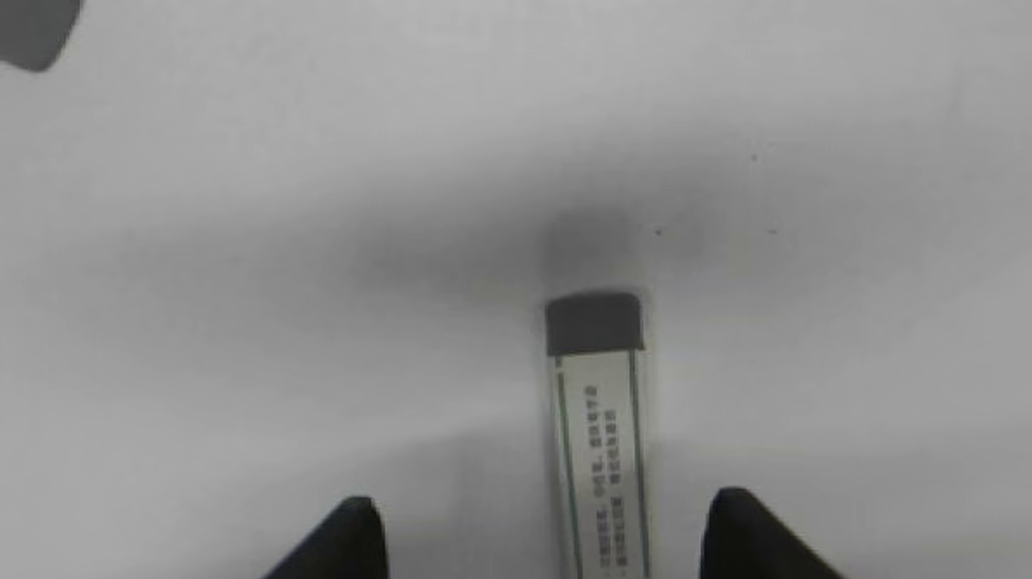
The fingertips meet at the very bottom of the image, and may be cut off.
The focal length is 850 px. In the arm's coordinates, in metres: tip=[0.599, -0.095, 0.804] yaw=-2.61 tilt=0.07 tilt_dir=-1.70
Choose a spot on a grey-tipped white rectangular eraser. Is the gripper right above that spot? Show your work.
Grey-tipped white rectangular eraser: pixel (602, 458)
Where the gripper would land: (537, 450)
Error right in the picture ≈ 0.011 m
Error up in the picture ≈ 0.004 m
Picture right, in the arm's axes = (cos(yaw), sin(yaw)) = (cos(-2.61), sin(-2.61)) = (-0.862, -0.507)
Picture up, in the arm's axes = (-sin(yaw), cos(yaw)) = (0.507, -0.862)
Move = error right · picture right + error up · picture up = 0.011 · (-0.862, -0.507) + 0.004 · (0.507, -0.862) = (-0.007, -0.009) m
Target = tip + move = (0.599, -0.095) + (-0.007, -0.009) = (0.592, -0.104) m
Distance to move = √((-0.007)² + (-0.009)²) = 0.011 m
Lined up (within 0.02 m)? 0.011 < 0.02, so yes
